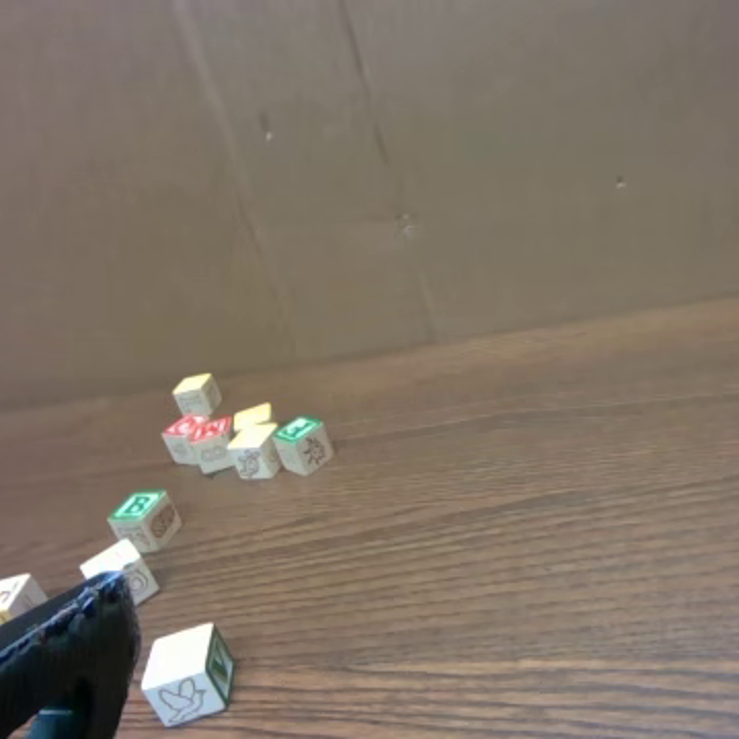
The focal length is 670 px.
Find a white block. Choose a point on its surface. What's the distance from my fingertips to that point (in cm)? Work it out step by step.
Where the fingertips would meet: pixel (452, 611), depth: about 9.5 cm
White block: pixel (193, 666), depth: about 30.8 cm
Ahead = object depth - fingertip depth = 30.8 - 9.5 = 21.3 cm
Right of the fingertips: about -12.1 cm
Down from the fingertips: about 10.5 cm
Distance = sqrt(ahead^2 + right^2 + down^2) = sqrt(21.3^2 + (-12.1)^2 + 10.5^2) = 26.7 cm
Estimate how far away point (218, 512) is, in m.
0.48
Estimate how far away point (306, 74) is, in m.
0.56
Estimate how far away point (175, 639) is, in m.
0.33
